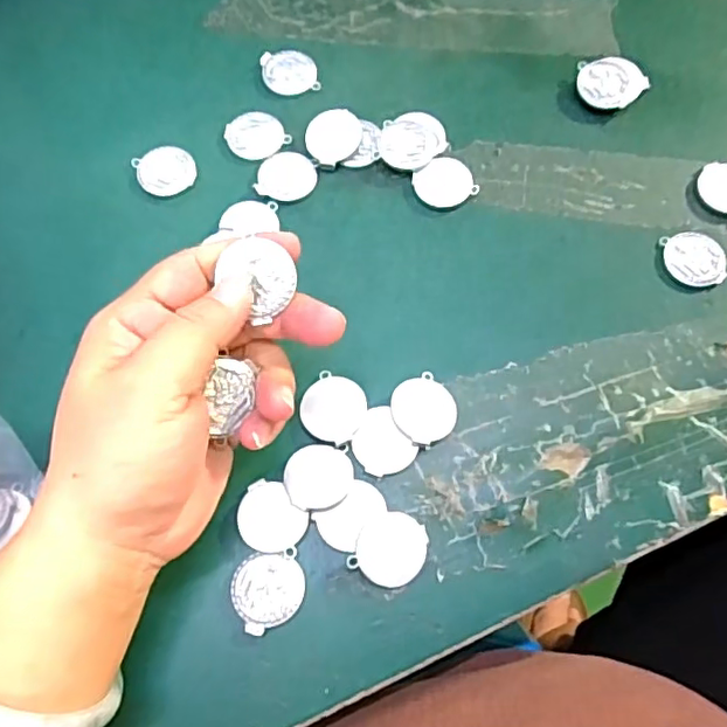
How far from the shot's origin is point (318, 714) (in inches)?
10.03

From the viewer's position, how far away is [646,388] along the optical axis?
300 millimetres

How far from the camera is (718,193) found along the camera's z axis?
13.11 inches

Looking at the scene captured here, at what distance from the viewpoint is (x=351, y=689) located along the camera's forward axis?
25.8 centimetres

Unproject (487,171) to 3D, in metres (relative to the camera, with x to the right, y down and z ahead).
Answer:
(0.065, -0.101, 0.341)

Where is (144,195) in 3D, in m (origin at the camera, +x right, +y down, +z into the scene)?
(-0.113, -0.087, 0.336)

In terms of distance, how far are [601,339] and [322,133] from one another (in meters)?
0.176

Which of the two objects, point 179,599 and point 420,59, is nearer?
point 179,599

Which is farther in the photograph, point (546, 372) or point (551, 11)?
point (551, 11)

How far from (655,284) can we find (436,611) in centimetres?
18.8

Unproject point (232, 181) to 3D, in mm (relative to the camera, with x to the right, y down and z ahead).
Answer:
(-68, -94, 336)

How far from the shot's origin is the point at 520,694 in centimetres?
29.2

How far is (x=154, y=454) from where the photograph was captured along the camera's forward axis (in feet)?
0.661

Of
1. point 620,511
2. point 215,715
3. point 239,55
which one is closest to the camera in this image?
point 215,715

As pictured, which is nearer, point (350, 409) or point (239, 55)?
point (350, 409)

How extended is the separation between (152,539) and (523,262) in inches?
8.44

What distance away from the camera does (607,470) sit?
288mm

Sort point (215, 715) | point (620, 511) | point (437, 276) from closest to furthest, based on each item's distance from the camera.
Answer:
1. point (215, 715)
2. point (620, 511)
3. point (437, 276)

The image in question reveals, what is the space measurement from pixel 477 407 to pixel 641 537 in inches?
3.47

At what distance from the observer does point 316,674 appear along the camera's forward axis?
25.9 centimetres

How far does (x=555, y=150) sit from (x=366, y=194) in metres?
0.104

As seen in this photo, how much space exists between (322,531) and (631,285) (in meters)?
0.191

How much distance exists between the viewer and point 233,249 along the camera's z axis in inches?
9.34
